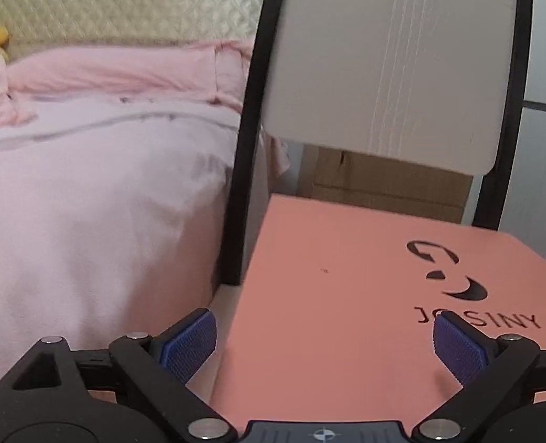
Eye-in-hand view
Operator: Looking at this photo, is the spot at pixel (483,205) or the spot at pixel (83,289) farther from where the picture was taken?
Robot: That's the spot at pixel (483,205).
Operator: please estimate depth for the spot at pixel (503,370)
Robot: 7.4 cm or so.
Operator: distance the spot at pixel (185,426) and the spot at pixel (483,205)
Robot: It comes to 47.7 cm.
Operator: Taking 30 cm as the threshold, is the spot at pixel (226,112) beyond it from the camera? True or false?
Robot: True
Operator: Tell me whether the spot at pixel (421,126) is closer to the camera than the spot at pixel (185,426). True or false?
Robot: False
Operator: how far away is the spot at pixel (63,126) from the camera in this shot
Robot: Close to 38.1 cm.
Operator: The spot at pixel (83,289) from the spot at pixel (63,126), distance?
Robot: They're about 28.8 cm apart.
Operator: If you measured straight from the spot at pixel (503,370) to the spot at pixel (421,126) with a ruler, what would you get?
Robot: approx 39.7 cm
